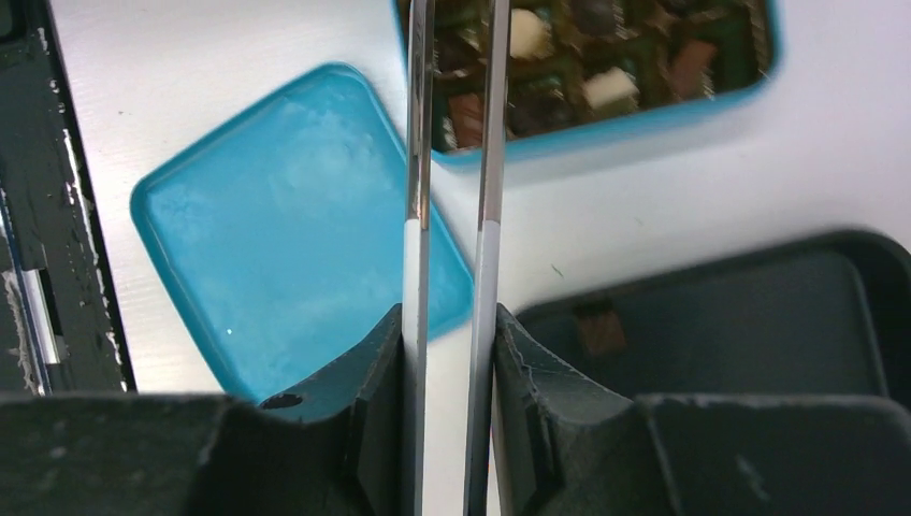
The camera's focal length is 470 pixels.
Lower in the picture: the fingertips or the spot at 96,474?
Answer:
The spot at 96,474
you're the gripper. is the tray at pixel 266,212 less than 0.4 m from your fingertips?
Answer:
Yes
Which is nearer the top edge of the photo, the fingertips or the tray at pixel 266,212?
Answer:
The tray at pixel 266,212
